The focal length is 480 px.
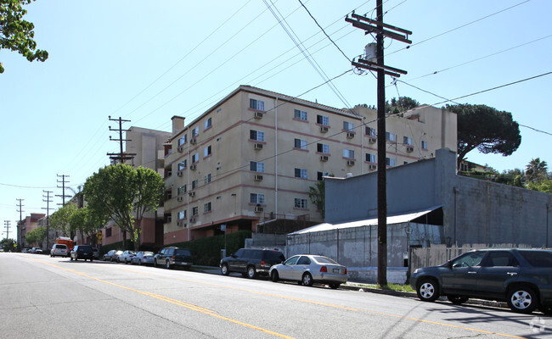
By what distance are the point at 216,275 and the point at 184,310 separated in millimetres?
18410

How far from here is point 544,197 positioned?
30.8m

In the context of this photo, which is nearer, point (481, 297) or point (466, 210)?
point (481, 297)

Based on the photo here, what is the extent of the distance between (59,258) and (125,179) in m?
11.5

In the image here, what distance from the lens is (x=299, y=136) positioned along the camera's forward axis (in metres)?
47.2

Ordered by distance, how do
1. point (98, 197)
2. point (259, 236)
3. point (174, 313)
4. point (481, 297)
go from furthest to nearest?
1. point (98, 197)
2. point (259, 236)
3. point (481, 297)
4. point (174, 313)

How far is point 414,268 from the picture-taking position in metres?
21.8

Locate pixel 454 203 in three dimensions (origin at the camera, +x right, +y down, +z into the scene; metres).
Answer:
(9.39, 1.81, 25.30)

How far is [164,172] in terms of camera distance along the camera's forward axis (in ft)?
207

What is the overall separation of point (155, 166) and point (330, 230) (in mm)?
45318

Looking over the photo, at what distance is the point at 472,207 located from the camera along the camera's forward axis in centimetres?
2609

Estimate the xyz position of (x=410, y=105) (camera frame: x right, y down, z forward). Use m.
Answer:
(22.05, -10.50, 78.88)

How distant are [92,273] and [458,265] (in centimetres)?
1721

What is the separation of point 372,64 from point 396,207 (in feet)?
35.0

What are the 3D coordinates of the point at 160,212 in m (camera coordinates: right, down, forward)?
(-15.53, 5.74, 64.50)

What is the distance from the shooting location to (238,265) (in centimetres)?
2789

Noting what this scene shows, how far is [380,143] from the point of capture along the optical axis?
20328 mm

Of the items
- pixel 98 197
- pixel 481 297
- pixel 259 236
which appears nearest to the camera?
pixel 481 297

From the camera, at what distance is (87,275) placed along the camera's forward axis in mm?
21625

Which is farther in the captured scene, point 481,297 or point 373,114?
point 373,114

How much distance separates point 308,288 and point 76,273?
39.1 ft

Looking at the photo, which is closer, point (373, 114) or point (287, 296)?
point (287, 296)

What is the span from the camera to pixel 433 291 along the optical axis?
1465cm
